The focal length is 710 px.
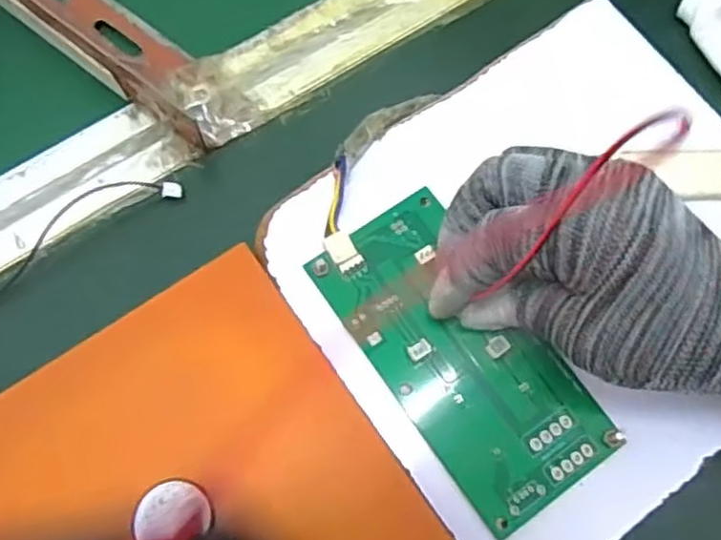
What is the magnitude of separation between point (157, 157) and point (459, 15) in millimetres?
169

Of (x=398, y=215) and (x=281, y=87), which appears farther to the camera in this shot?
(x=281, y=87)

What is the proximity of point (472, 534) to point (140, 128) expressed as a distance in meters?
0.237

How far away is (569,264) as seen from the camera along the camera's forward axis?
0.780 ft

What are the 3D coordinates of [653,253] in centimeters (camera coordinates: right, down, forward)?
(9.5, -0.5, 22.8)

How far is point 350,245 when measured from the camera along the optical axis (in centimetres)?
30.1

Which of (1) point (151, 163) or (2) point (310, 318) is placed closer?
(2) point (310, 318)

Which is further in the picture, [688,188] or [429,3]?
[429,3]

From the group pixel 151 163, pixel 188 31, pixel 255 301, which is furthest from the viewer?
pixel 188 31

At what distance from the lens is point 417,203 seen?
311 mm

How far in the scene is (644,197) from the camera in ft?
0.760

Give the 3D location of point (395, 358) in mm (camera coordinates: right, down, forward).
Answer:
(15, 36, 291)

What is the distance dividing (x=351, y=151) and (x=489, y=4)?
12.4 cm

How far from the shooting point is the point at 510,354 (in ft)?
0.943

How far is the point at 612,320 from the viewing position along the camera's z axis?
23.8cm

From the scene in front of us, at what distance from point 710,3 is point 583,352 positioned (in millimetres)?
215

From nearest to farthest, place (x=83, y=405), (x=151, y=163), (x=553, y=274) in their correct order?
(x=553, y=274), (x=83, y=405), (x=151, y=163)

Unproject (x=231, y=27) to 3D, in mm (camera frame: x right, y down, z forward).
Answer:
(-97, -183, 543)

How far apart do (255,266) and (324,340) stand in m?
0.044

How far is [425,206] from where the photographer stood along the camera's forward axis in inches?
12.23

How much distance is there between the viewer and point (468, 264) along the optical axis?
26.2 centimetres

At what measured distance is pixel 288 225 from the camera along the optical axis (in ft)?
1.018

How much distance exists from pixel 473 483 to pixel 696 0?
264 millimetres
